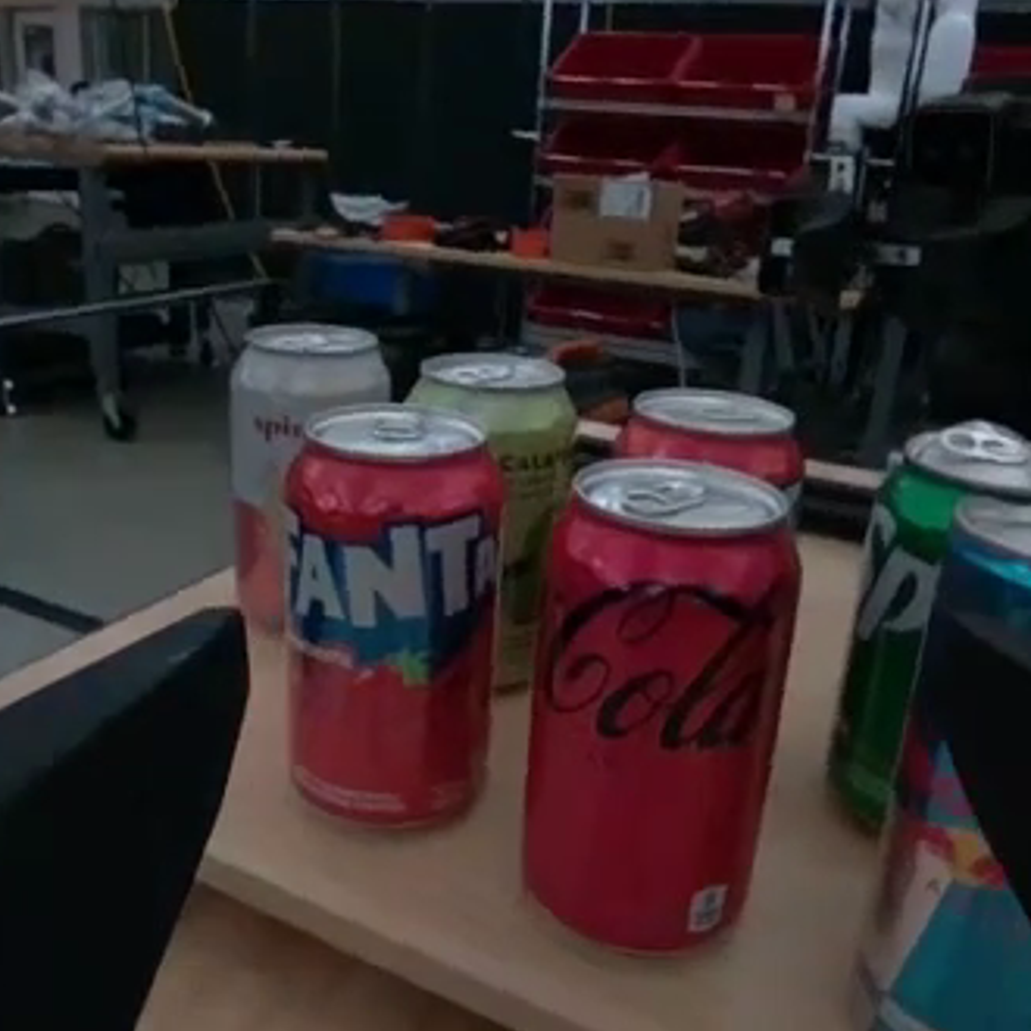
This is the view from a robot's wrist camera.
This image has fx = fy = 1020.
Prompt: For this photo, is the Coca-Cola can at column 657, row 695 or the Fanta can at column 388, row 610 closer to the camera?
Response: The Coca-Cola can

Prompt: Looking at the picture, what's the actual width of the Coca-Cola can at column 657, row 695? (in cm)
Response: Approx. 6.2 centimeters

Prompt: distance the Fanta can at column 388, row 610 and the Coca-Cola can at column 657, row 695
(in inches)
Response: Approx. 3.3 inches

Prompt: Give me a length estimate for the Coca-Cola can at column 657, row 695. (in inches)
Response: Approx. 5.0 inches

